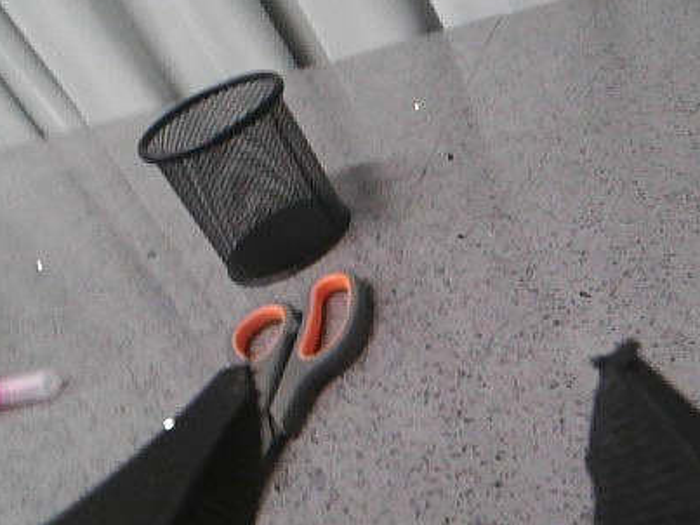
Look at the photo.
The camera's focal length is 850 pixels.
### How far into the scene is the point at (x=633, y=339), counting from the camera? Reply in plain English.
It's roughly 338 millimetres from the lens.

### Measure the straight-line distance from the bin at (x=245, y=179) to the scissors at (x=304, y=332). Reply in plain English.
Somewhere around 102 millimetres.

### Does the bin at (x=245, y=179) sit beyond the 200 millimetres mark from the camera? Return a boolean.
True

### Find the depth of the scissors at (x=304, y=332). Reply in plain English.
Roughly 433 millimetres from the viewpoint.

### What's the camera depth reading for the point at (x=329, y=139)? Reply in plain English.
Around 634 millimetres.

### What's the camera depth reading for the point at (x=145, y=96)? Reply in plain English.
Somewhere near 880 millimetres.

